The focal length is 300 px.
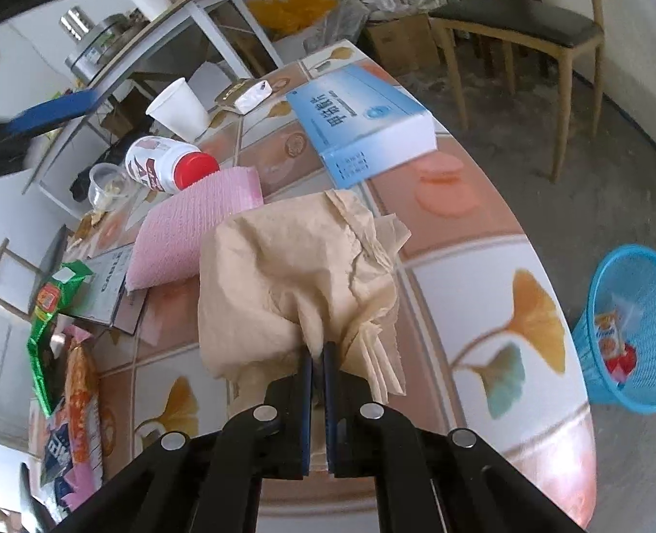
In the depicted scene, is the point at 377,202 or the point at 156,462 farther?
the point at 377,202

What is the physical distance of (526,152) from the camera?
27.42 inches

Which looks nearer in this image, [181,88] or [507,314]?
[507,314]

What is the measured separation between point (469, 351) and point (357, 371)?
47 mm

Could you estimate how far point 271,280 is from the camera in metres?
0.114

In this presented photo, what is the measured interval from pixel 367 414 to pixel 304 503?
6.4cm

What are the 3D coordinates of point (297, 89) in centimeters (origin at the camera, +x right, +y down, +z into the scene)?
(-2.5, -15.6, 22.8)

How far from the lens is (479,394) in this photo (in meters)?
0.095

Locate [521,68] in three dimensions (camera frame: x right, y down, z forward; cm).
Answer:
(85.1, -87.5, 87.9)

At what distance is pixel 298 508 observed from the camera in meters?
0.093

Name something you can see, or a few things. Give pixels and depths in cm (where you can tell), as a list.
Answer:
- green bag (52,312)
- crumpled brown paper napkin (289,273): 11.2 cm
- blue box (362,118): 16.6 cm
- red-capped bottle (168,164): 23.2 cm
- blue mesh basket (642,331)
- white cup (178,109): 33.1 cm

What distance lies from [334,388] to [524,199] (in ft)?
2.542

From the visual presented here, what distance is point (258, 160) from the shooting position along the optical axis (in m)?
0.250

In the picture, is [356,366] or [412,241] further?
[412,241]

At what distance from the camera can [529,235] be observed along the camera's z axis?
586 mm

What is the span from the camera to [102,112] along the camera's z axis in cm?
130.9

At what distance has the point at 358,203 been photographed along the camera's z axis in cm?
11.0

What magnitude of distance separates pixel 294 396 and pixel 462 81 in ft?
4.399
